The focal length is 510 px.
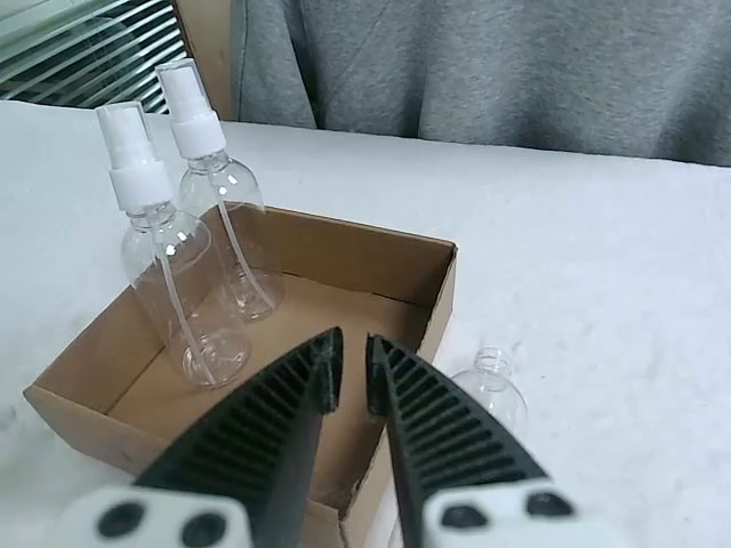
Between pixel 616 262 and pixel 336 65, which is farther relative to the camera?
pixel 336 65

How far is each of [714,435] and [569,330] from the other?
92mm

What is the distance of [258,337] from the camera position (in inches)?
12.66

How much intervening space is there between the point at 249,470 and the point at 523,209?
1.230ft

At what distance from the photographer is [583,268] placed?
36.5 centimetres

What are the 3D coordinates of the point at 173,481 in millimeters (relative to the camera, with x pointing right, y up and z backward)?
(-33, -33, -83)

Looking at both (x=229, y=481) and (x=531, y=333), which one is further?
(x=531, y=333)

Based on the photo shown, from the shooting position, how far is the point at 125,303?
28.1cm

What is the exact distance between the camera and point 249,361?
308 millimetres

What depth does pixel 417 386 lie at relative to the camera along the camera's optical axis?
11.0 cm

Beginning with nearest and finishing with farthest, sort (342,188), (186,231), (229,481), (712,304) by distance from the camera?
(229,481) → (186,231) → (712,304) → (342,188)

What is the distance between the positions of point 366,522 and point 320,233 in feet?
0.532

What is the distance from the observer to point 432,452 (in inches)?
3.59

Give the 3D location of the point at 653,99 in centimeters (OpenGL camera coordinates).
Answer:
(22.4, 14.1, -41.8)

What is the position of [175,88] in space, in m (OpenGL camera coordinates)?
(-0.092, 0.085, -0.238)

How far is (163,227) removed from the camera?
235 millimetres

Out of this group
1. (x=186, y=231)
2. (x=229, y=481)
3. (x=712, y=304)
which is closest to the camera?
(x=229, y=481)

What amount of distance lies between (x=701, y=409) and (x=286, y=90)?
1.545 ft

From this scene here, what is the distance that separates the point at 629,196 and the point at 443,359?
24.1cm

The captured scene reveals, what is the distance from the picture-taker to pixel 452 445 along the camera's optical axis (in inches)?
3.65

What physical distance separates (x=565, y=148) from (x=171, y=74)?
362 mm

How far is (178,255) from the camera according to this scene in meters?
0.243

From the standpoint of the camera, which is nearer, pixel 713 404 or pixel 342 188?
pixel 713 404
